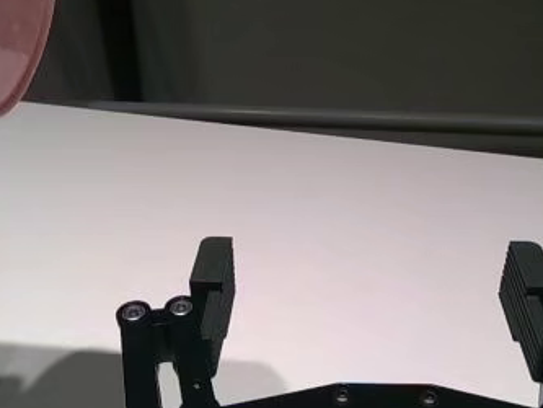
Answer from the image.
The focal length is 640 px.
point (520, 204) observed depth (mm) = 386
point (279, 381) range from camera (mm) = 282
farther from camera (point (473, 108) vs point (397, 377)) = point (473, 108)
